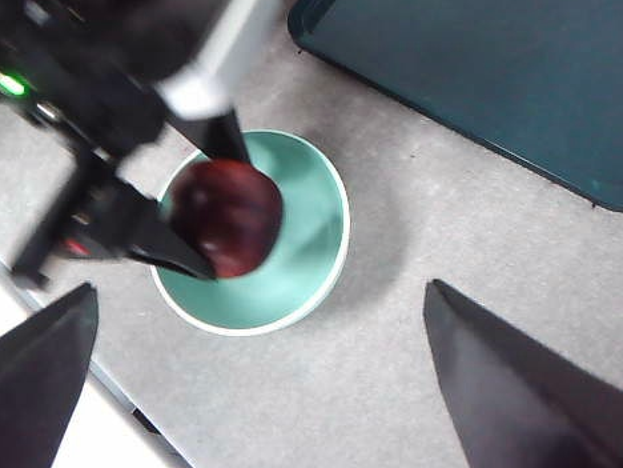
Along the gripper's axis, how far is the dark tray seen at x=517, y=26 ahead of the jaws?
29.1 centimeters
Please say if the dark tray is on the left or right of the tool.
Right
